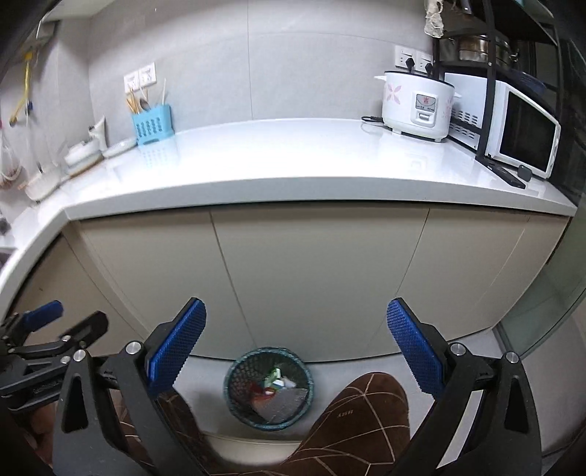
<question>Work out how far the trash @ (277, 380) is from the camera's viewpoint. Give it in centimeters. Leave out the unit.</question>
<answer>73.4</answer>
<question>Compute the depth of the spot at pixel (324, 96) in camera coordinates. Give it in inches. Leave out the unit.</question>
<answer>26.7</answer>
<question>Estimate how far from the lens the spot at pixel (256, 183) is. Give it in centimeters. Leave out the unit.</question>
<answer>31.2</answer>
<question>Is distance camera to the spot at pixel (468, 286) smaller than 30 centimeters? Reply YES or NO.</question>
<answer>NO</answer>
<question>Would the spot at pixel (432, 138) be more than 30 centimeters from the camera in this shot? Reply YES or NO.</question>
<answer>YES</answer>
